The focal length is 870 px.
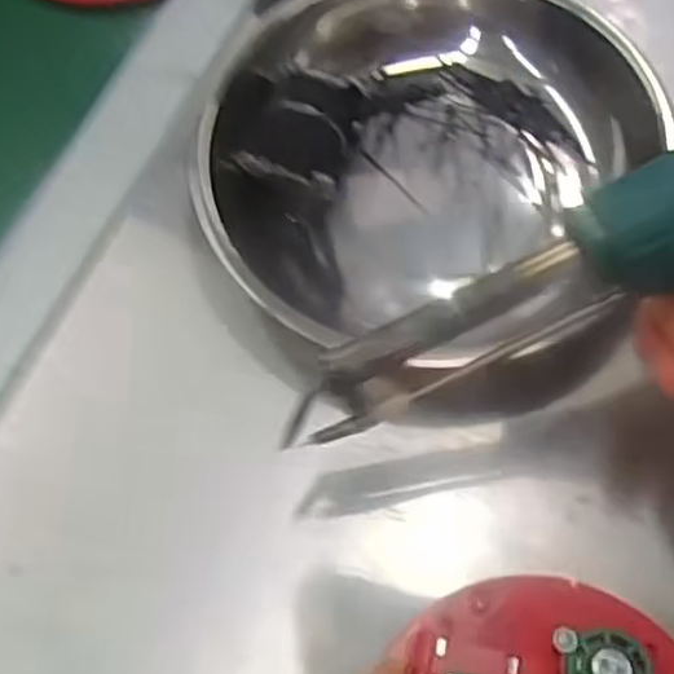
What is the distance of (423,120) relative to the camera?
38.8 cm

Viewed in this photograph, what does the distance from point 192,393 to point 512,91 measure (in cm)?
19.8

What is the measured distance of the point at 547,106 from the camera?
38.6cm

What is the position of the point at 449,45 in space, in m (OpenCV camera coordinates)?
(0.051, -0.132, 0.390)

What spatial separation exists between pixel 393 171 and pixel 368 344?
0.467ft

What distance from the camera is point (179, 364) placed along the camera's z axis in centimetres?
38.6

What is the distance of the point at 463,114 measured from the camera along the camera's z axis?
38.7 cm

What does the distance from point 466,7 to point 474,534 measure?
232 millimetres

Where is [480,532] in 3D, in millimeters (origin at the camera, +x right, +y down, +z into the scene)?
(66, 90, 400)

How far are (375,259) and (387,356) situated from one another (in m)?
0.116

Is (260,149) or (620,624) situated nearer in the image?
(620,624)

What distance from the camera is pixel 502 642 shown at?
29.4 centimetres

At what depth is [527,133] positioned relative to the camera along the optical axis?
15.10 inches

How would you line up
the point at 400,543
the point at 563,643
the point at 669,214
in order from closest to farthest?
the point at 669,214 < the point at 563,643 < the point at 400,543

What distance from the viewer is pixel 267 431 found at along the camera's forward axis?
15.69 inches

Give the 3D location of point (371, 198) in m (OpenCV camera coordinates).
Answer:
(0.015, -0.059, 0.373)

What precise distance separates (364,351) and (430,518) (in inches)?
6.57

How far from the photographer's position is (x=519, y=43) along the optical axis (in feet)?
1.201

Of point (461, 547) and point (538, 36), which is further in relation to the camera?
point (461, 547)

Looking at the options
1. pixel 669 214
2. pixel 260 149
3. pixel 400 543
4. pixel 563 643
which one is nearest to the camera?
pixel 669 214

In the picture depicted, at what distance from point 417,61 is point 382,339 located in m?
0.193

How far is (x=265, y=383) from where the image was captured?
40.0 centimetres

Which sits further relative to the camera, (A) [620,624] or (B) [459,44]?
(B) [459,44]
